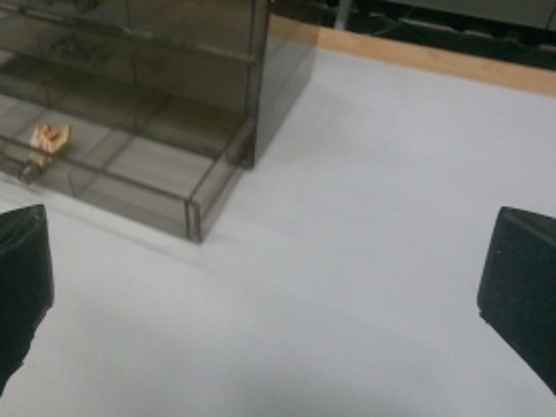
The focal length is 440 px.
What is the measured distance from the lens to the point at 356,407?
178 millimetres

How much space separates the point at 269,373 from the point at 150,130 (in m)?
0.171

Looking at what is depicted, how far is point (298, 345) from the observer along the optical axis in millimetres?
193

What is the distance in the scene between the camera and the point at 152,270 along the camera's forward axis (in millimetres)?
211

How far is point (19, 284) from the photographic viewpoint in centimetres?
6.9

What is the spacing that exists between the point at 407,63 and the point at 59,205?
35.1 centimetres

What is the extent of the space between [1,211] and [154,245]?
90 mm

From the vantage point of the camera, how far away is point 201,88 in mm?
244

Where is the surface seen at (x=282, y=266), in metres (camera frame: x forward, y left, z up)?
(0.222, -0.001, -0.029)

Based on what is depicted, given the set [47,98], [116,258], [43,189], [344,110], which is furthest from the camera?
[344,110]

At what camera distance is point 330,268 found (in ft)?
0.739

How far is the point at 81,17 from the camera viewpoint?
0.237m

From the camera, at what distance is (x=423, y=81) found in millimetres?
374

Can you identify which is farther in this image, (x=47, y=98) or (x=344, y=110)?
(x=344, y=110)

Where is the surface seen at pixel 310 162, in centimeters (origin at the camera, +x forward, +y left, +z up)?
(28.3, -2.0, 2.9)

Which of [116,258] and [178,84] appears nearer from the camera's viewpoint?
[116,258]

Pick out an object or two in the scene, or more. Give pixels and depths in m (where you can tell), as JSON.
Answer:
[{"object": "cabinet", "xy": [126, 25], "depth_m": 0.232}, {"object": "bottom drawer", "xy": [126, 173]}]

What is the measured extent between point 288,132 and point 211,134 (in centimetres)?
6.3
